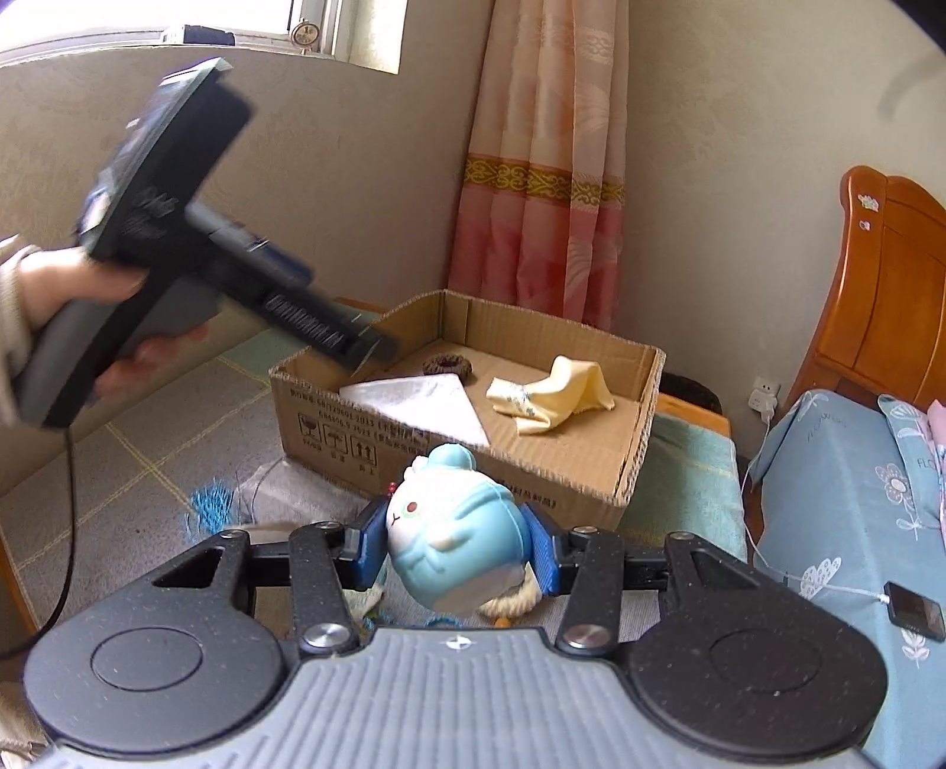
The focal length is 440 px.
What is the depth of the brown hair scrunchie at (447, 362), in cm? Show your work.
Actual size ~ 4.8 cm
Edges: (425, 361), (472, 372)
Size in the image = sqrt((472 - 425)**2 + (372 - 361)**2) = 48 px
Distance from the camera = focal length * actual size / size in the image = 440 * 4.8 / 48 = 44.0 cm
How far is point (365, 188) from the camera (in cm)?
61.6
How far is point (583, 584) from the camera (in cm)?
7.2
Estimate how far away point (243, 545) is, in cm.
8.3
